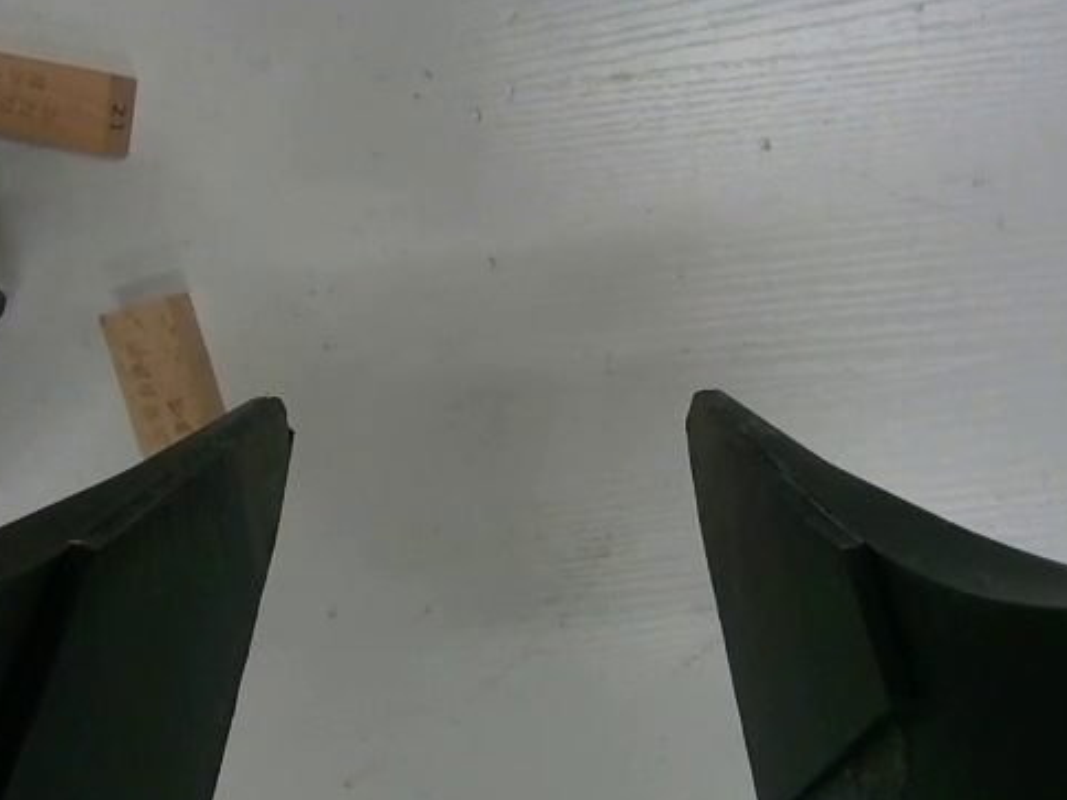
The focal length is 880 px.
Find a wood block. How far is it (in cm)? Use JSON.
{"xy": [16, 95], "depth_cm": 26.2}
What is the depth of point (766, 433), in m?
0.118
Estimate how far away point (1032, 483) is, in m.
0.254
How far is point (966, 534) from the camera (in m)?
0.085
